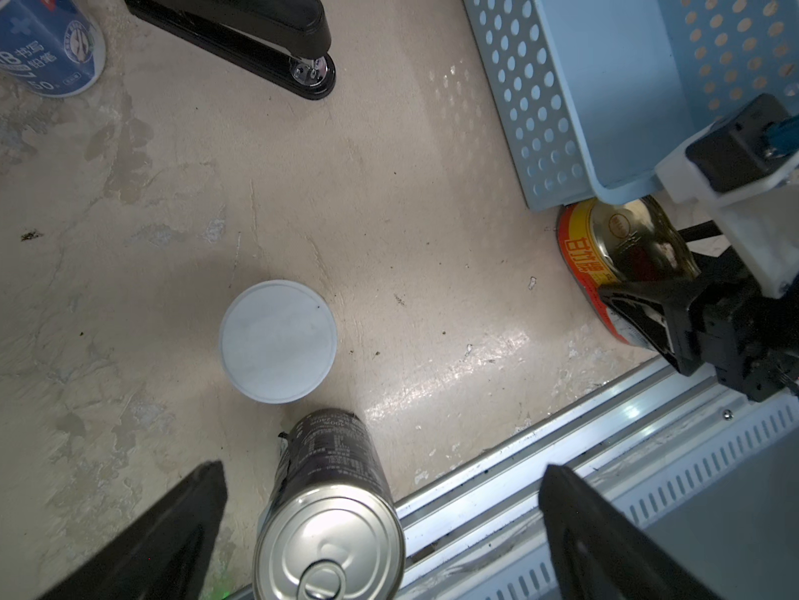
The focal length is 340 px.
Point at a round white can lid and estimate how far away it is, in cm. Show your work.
Pixel: (279, 340)
Edge pixels: (218, 342), (337, 342)
Size in the image = 337 - 218 = 119 px
Actual size ≈ 6.5 cm
Depth = focal length · actual size / size in the image = 340 · 6.5 / 119 = 18.6 cm
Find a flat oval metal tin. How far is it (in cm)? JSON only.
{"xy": [617, 249], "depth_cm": 26.4}
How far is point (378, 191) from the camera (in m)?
0.272
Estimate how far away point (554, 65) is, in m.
0.207
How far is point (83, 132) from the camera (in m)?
0.238
